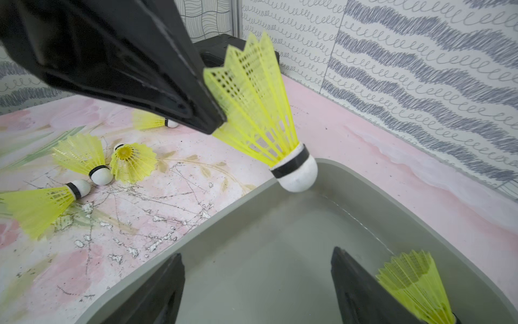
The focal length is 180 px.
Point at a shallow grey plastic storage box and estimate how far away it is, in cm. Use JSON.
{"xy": [256, 255], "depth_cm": 23.5}
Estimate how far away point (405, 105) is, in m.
0.400
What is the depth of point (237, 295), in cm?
20.7
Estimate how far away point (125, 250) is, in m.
0.234
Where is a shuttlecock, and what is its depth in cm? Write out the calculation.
Position in the image: (245, 84)
Edges: (227, 48), (274, 176)
Size in pixels = sqrt((274 - 227)^2 + (176 - 48)^2) = 136 px
Actual size: about 6.6 cm
Depth = focal length * actual size / size in pixels = 180 * 6.6 / 136 = 8.7 cm
